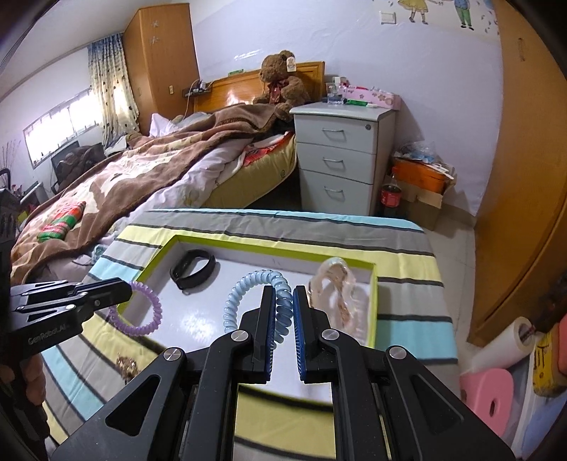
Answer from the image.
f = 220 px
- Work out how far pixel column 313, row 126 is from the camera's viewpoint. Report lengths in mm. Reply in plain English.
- Roughly 853 millimetres from the viewpoint.
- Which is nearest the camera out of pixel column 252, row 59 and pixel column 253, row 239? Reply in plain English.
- Looks like pixel column 253, row 239.
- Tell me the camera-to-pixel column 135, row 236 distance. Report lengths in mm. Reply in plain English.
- That's 367 millimetres.
